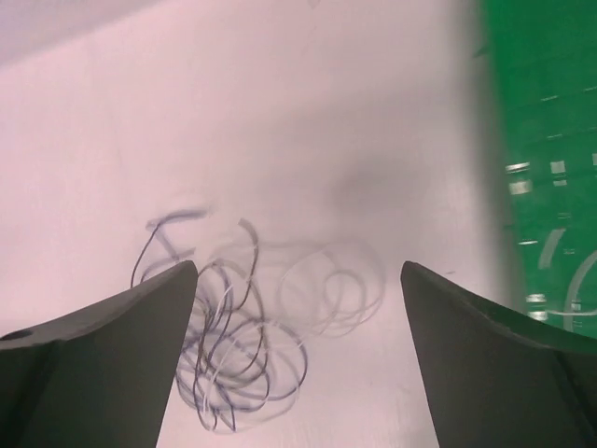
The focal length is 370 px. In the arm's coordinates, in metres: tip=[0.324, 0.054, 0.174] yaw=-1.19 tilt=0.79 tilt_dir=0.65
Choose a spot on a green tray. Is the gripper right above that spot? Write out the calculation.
Green tray: at (542, 39)
Going straight down, the gripper lands at: (349, 226)
Error right in the picture ~ 0.133 m
Error up in the picture ~ 0.135 m
Picture right, in the arm's axes = (cos(yaw), sin(yaw)) = (cos(-1.19), sin(-1.19)) = (0.372, -0.928)
Picture up, in the arm's axes = (-sin(yaw), cos(yaw)) = (0.928, 0.372)
Move = error right * picture right + error up * picture up = 0.133 * (0.372, -0.928) + 0.135 * (0.928, 0.372) = (0.175, -0.073) m
Goal = tip + move = (0.324, 0.054) + (0.175, -0.073) = (0.499, -0.019) m
Length of the move = sqrt(0.175**2 + (-0.073)**2) = 0.190 m
Lined up (within 0.02 m)? 0.190 >= 0.02, so no
